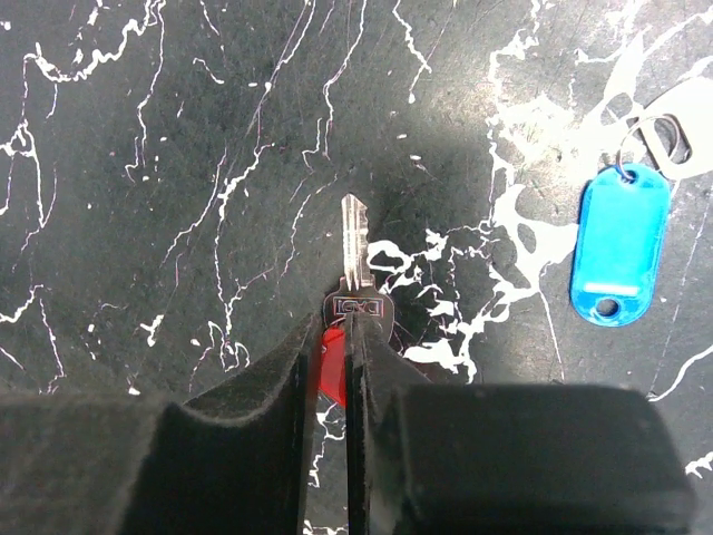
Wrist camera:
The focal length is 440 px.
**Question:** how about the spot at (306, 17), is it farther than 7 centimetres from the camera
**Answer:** yes

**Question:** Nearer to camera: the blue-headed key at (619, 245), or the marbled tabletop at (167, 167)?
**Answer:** the blue-headed key

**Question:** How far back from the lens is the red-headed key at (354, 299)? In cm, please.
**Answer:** 15.2 centimetres

